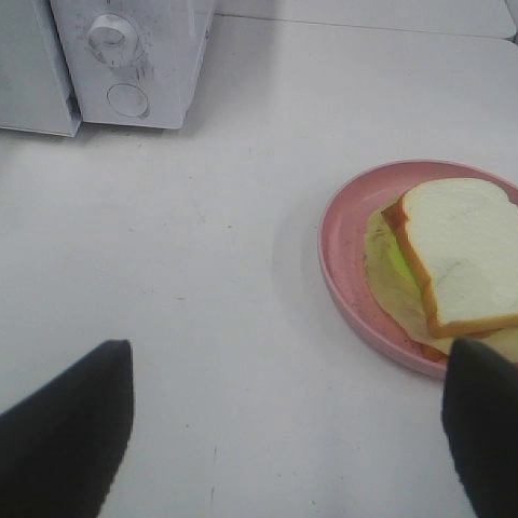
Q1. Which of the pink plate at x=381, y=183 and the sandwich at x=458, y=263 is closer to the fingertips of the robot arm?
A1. Closer one's the sandwich.

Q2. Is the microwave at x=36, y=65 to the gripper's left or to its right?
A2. I'm going with left.

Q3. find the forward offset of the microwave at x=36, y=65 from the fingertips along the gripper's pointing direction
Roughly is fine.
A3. I'd say 389 mm.

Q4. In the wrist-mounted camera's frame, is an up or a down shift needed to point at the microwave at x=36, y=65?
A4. Up.

